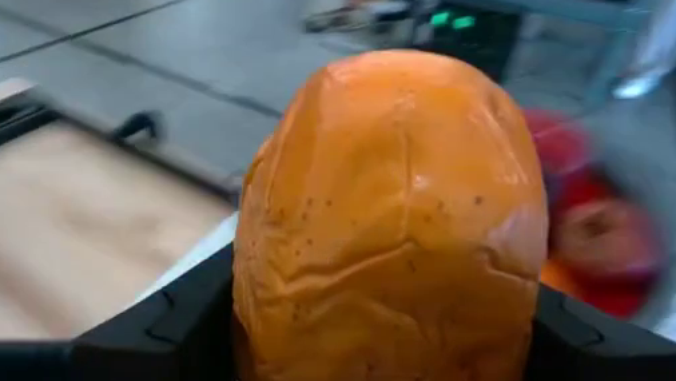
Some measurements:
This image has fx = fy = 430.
Give me the direct distance from the spot at pixel (335, 127) to the orange fruit seen at (393, 239). Tell me briefly.
Answer: roughly 19 millimetres
Give me the direct distance from the spot at pixel (26, 293) to the spot at pixel (58, 326). Tell me briefly.
Answer: roughly 58 millimetres
Give me the direct distance from the spot at pixel (663, 10) to the spot at pixel (261, 76). Tell me briefly.
Answer: roughly 2290 millimetres
Give me the direct distance from the spot at pixel (637, 186) to the spot at pixel (155, 310). Tell me briefly.
Answer: roughly 277 millimetres
I need to know which is nearer the camera, the spot at pixel (26, 293) or the spot at pixel (155, 310). Tell me briefly.
Answer: The spot at pixel (155, 310), I think.
